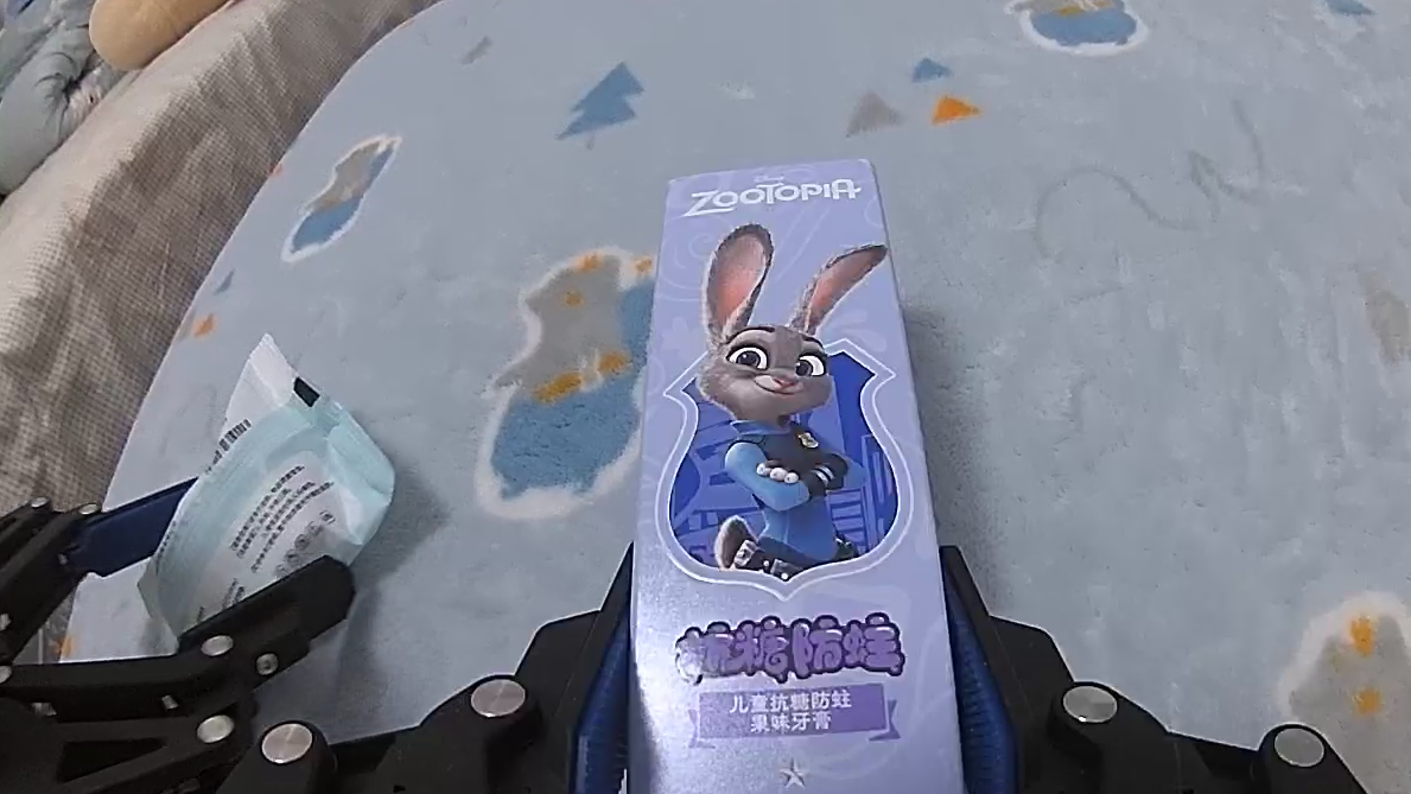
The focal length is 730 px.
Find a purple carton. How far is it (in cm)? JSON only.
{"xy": [796, 792], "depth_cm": 8.0}
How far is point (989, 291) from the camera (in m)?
0.179
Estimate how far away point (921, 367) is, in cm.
17.0
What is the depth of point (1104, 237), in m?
0.182
